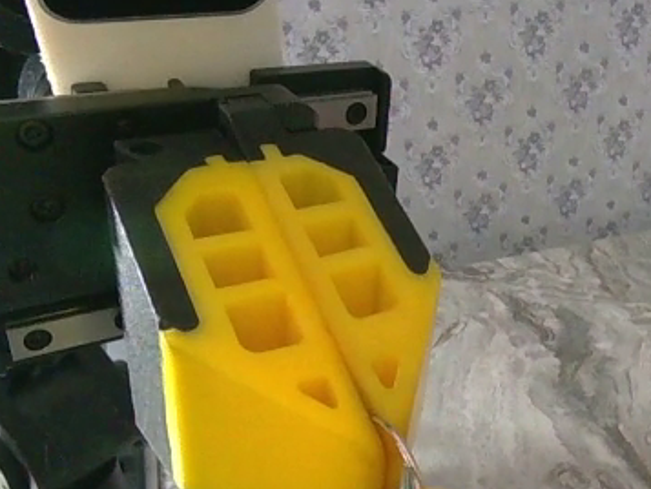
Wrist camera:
1. What's the depth of point (37, 261) in this frame?
Options: 9.4 centimeters | 15.3 centimeters | 5.8 centimeters
15.3 centimeters
2. what depth is point (600, 196) at
Options: 170.2 centimeters | 83.5 centimeters
83.5 centimeters
3. Am I right that point (409, 121) is closer to the camera than point (35, 250), or not?
Options: No | Yes
No
4. which is deeper point (440, 444) or point (166, 300)
Options: point (166, 300) | point (440, 444)
point (440, 444)
5. What depth would a depth sensor at the camera report for point (343, 323)?
Options: 24.6 centimeters | 11.7 centimeters
11.7 centimeters
6. Kindly provide the distance between point (166, 300) and point (343, 323). Give it in centimeters.
2.8 centimeters
